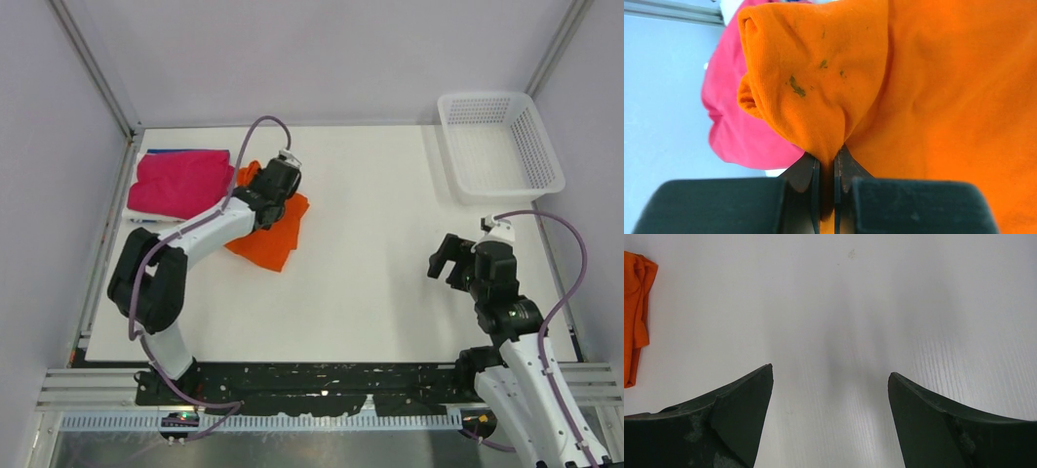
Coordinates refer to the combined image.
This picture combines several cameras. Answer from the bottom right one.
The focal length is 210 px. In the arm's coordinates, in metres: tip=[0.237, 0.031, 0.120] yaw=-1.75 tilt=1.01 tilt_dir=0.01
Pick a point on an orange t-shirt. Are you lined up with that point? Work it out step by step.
Orange t-shirt: at (635, 317)
Spot straight below the gripper: (855, 374)
Offset right in the image: about -0.359 m
Offset up in the image: about 0.090 m
Image right, in the arm's axes = (cos(yaw), sin(yaw)) = (cos(-1.75), sin(-1.75)) = (-0.178, -0.984)
Image up, in the arm's axes = (-sin(yaw), cos(yaw)) = (0.984, -0.178)
Move = offset right * image right + offset up * image up = -0.359 * (-0.178, -0.984) + 0.090 * (0.984, -0.178) = (0.152, 0.337) m
Target = tip + move = (0.237, 0.031) + (0.152, 0.337) = (0.389, 0.368) m
Length of the move = sqrt(0.152^2 + 0.337^2) = 0.370 m
Lined up (within 0.02 m)? 0.370 >= 0.02, so no
